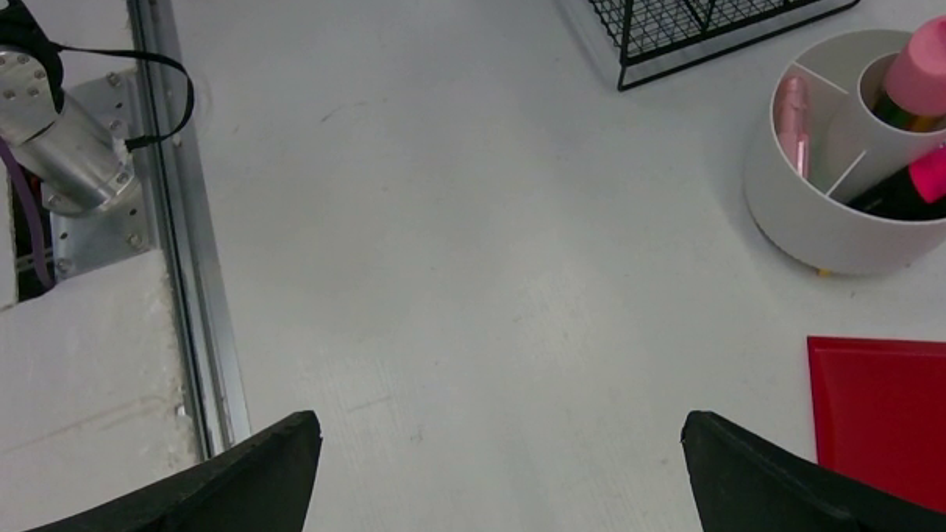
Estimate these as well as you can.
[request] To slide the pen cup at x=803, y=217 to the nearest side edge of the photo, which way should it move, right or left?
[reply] right
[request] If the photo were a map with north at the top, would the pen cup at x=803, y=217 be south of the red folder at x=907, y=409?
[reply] no
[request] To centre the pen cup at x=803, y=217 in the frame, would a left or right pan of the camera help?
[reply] right
